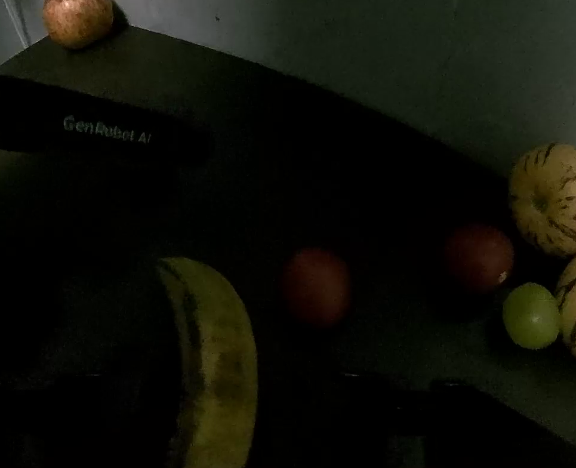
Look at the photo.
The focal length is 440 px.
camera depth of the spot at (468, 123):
23.2 centimeters
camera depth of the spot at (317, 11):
24.4 centimeters
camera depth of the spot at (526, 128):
20.9 centimeters
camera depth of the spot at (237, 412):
13.6 centimeters
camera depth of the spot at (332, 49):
25.8 centimeters
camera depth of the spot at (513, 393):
16.1 centimeters
